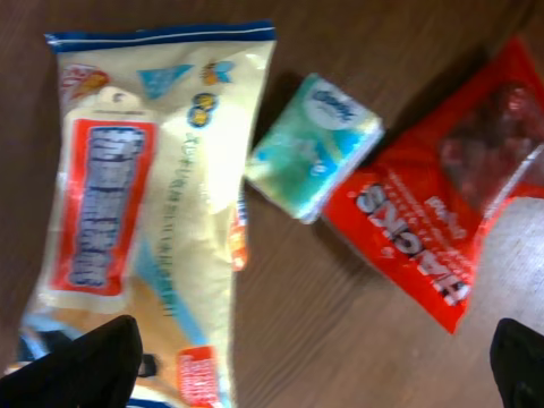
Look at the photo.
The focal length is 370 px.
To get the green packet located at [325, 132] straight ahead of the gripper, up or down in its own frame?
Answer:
up
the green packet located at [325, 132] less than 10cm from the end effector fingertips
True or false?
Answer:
false
